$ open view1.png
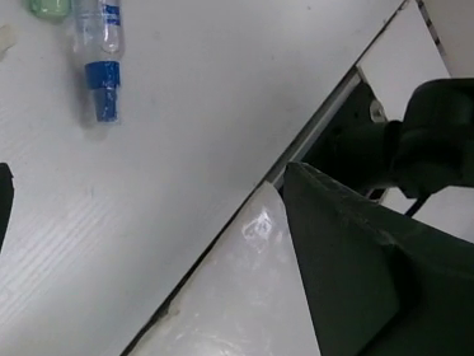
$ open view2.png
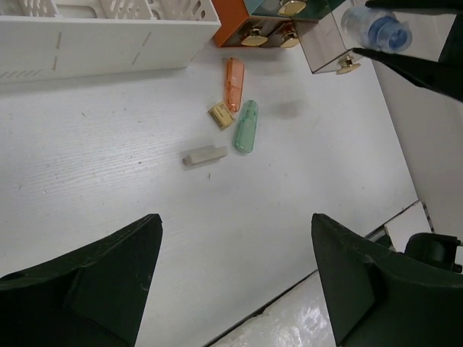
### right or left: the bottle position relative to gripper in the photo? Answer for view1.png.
left

